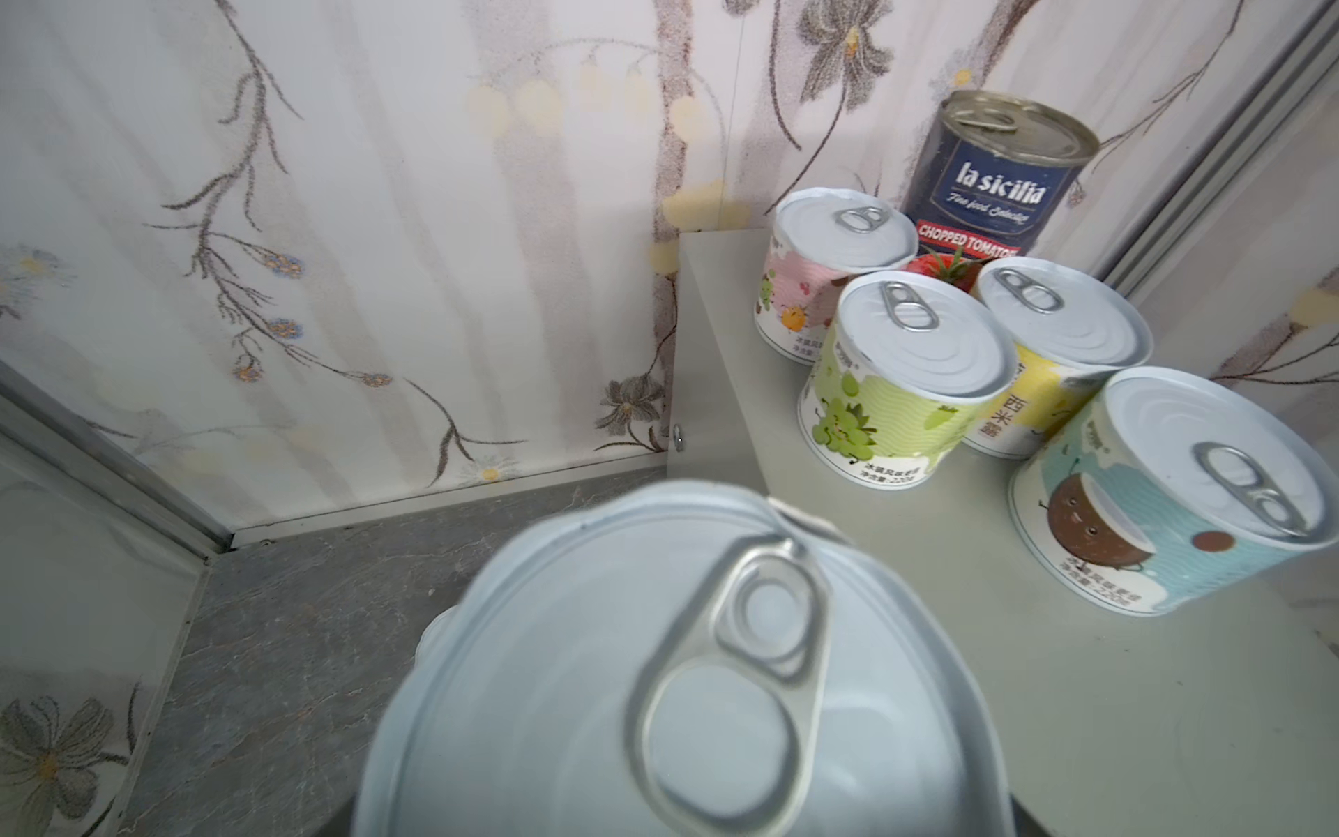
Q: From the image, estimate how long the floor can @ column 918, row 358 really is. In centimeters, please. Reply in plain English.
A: My estimate is 9.6 cm.
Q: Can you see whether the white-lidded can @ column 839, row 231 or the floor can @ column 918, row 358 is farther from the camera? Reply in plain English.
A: The white-lidded can is the farther one.
